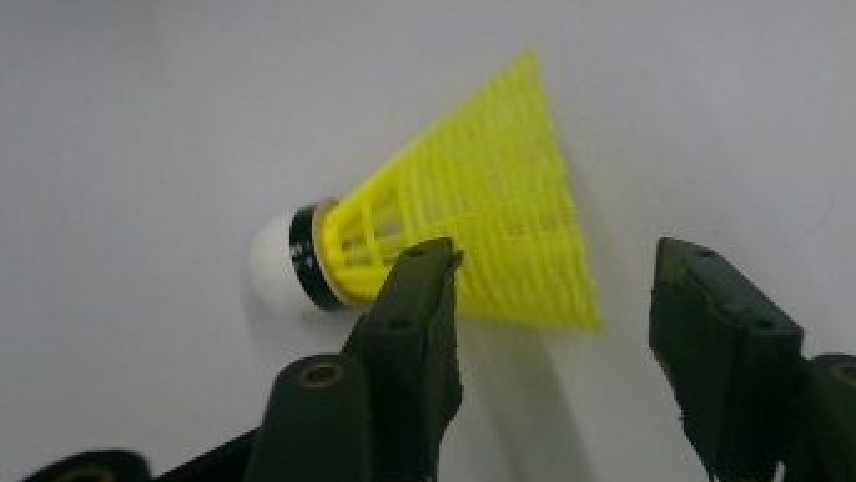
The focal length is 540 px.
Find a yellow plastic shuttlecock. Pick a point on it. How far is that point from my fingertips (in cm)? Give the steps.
Where the fingertips would meet: at (551, 276), depth ≈ 11.2 cm
Yellow plastic shuttlecock: at (470, 188), depth ≈ 11.8 cm
Ahead = object depth − fingertip depth = 11.8 − 11.2 = 0.6 cm
Right of the fingertips ≈ -1.7 cm
Down from the fingertips ≈ -1.9 cm
Straight-line distance = √(ahead² + right² + down²) = √(0.6² + (-1.7)² + (-1.9)²) = 2.6 cm
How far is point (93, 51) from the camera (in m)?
0.162
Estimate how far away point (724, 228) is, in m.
0.157
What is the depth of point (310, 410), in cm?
6.0
